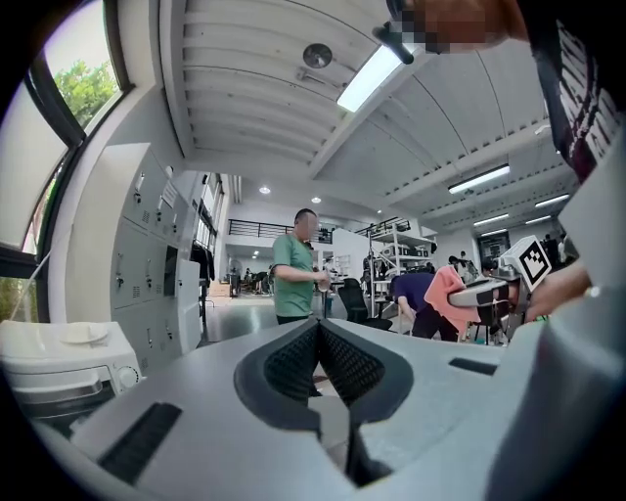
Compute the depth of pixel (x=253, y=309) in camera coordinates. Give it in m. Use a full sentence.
Along the camera's viewing axis, pixel (x=253, y=309) is 3.25m out.
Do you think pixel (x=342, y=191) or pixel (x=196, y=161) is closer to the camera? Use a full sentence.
The nearer to the camera, of pixel (x=342, y=191) and pixel (x=196, y=161), is pixel (x=196, y=161).
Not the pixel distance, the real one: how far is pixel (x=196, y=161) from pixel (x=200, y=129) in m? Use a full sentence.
Between pixel (x=196, y=161) and pixel (x=200, y=129), the distance is 0.46m.
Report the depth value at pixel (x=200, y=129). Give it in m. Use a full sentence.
The distance from the camera to pixel (x=200, y=129) is 1.27m.
